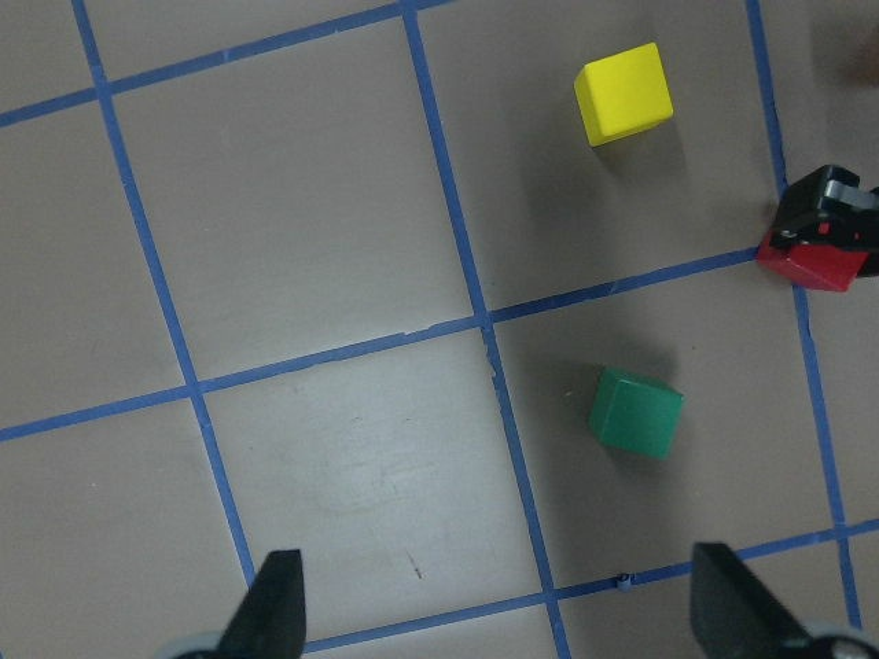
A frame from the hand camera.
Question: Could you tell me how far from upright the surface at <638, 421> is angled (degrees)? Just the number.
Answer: 86

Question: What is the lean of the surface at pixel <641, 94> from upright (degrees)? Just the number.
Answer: 88

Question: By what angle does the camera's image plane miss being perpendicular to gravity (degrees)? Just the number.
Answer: 8

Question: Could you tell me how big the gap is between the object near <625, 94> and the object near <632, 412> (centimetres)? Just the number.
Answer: 16

